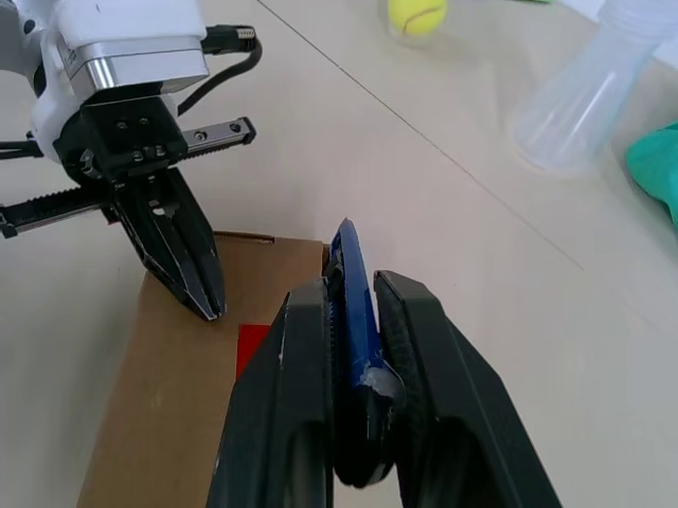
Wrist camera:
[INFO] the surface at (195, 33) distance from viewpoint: 0.144 metres
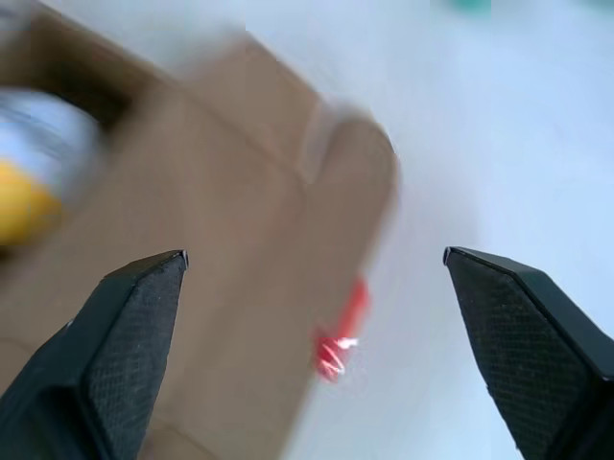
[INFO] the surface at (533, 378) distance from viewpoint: 0.066 metres
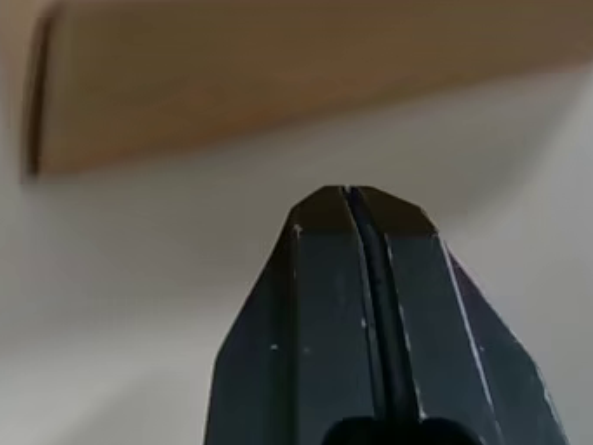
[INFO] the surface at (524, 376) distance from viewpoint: 0.063 metres
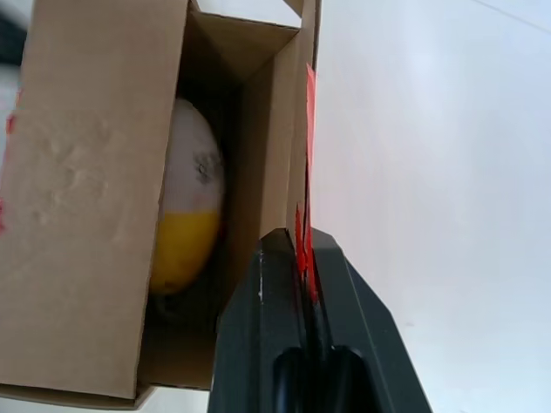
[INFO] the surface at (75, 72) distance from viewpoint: 0.096 metres
